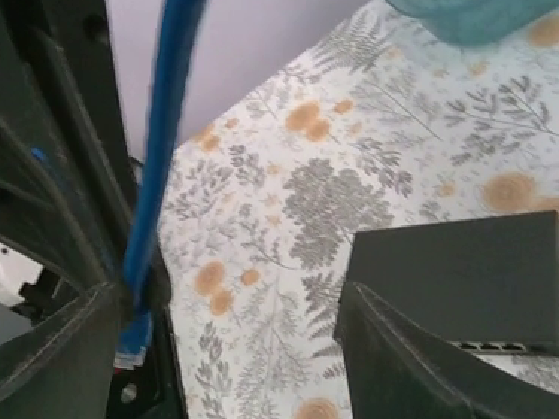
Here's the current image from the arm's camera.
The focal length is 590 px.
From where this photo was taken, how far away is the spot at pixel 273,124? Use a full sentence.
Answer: Seen from the camera, the spot at pixel 273,124 lies at a depth of 28 in.
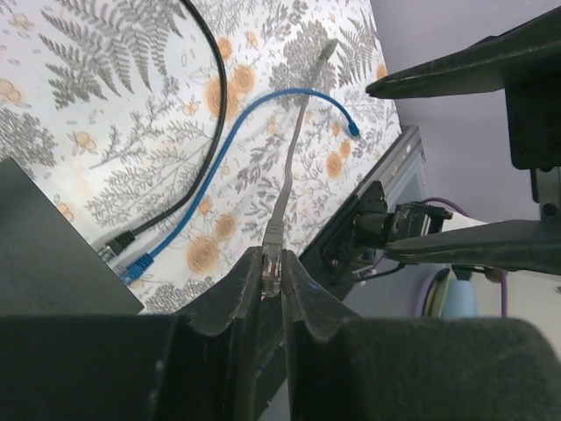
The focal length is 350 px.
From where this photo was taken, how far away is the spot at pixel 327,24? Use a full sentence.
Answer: Seen from the camera, the spot at pixel 327,24 lies at a depth of 20 in.
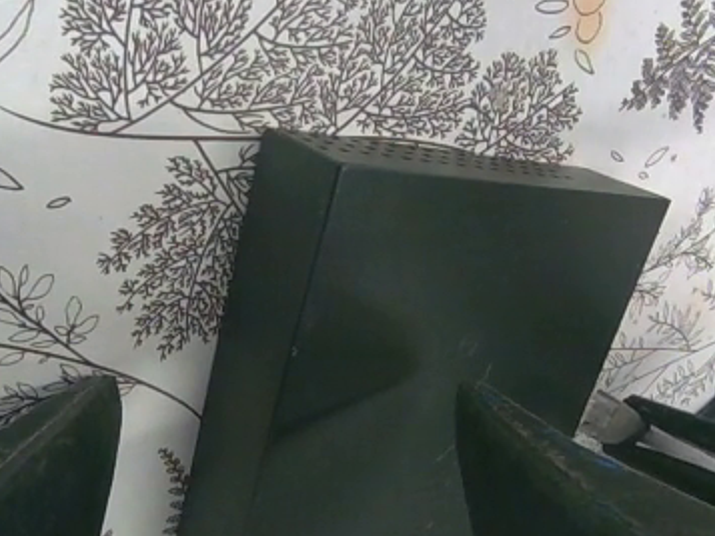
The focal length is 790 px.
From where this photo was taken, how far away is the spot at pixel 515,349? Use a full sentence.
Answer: Seen from the camera, the spot at pixel 515,349 lies at a depth of 7 in.
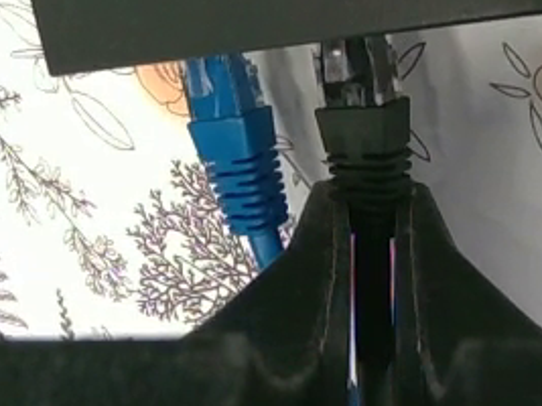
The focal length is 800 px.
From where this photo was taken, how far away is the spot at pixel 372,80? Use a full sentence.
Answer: Seen from the camera, the spot at pixel 372,80 lies at a depth of 5 in.
